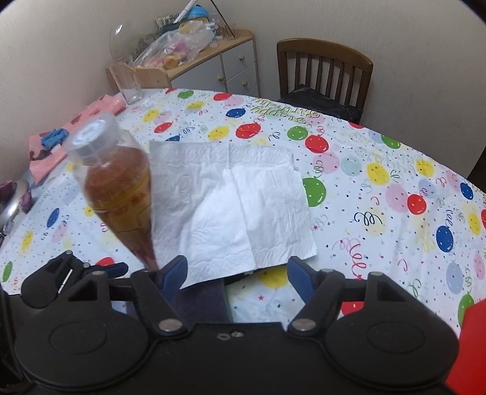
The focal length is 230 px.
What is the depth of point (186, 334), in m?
0.05
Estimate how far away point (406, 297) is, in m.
0.07
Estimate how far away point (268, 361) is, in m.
0.04
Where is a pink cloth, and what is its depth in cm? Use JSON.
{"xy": [50, 162], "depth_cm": 44.5}
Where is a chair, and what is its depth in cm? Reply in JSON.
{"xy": [325, 49], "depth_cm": 73.2}
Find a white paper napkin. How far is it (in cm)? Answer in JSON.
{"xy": [231, 204], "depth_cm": 20.5}
